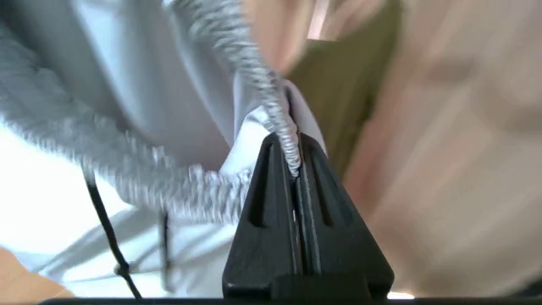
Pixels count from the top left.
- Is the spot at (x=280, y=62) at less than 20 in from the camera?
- no
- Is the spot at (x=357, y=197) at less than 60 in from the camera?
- yes
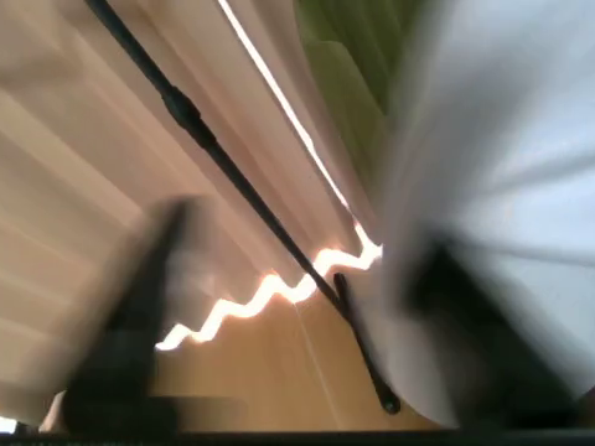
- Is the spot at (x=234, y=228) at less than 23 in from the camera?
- no
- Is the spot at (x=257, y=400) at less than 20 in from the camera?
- no
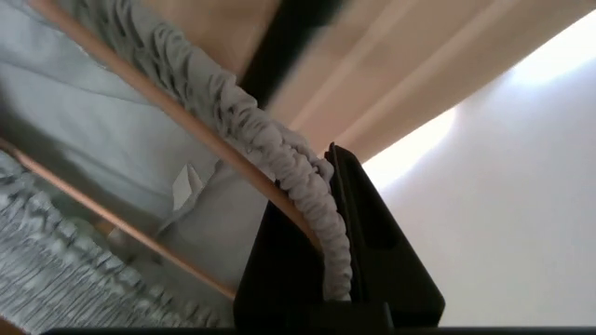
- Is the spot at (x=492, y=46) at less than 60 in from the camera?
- yes
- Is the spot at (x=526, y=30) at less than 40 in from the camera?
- yes
